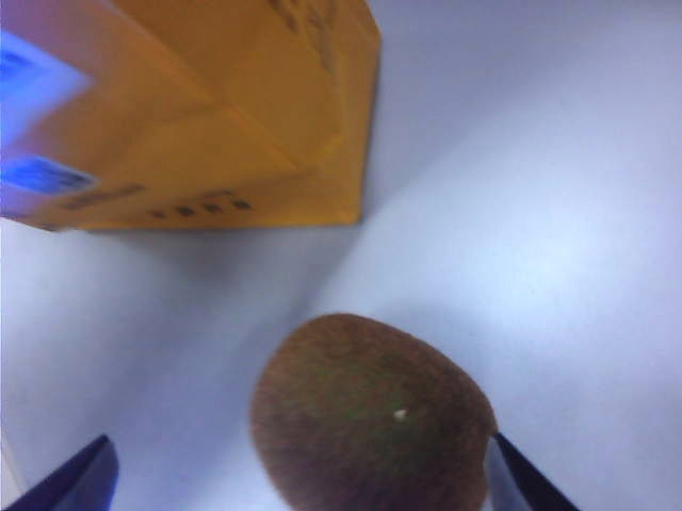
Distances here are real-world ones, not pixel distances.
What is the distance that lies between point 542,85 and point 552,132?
0.86 inches

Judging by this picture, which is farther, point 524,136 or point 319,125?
point 524,136

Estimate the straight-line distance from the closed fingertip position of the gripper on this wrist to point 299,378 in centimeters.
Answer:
4.0

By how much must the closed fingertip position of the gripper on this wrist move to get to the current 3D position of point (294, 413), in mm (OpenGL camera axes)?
(-5, -7, -37)

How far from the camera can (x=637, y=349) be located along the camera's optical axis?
6.04 inches

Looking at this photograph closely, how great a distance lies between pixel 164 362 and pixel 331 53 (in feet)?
0.47

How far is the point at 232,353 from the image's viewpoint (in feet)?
0.66

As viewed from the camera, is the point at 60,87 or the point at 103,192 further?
the point at 103,192

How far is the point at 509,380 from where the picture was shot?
16.3 cm

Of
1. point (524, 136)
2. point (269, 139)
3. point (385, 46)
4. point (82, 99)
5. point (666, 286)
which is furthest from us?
point (385, 46)

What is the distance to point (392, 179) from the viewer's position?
20.2cm

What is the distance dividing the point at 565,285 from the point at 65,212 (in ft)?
0.57

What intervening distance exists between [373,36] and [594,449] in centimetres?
17.3

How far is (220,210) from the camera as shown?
0.20 meters

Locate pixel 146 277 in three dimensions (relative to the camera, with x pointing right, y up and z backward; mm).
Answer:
(-94, -11, -229)

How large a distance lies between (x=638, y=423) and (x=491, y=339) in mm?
49

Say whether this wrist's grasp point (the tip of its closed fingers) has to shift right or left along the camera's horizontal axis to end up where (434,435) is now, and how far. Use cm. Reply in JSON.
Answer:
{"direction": "right", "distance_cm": 3.0}

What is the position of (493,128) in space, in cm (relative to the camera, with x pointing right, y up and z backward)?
(5.9, 5.0, -19.5)

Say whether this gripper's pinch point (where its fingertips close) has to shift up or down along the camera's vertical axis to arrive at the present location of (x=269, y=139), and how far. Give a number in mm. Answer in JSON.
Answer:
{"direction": "up", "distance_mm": 69}

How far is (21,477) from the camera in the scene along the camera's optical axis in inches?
8.48

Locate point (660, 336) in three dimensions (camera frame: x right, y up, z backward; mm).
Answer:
(98, -26, -153)

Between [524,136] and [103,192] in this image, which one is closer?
[103,192]

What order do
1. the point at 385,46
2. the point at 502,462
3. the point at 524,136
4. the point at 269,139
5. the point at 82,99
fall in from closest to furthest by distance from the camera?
the point at 502,462 < the point at 82,99 < the point at 269,139 < the point at 524,136 < the point at 385,46

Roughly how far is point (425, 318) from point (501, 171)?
6.4cm

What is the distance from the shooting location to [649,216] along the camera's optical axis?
16.5 cm

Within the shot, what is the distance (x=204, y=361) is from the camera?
204mm

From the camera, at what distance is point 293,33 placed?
12.8cm
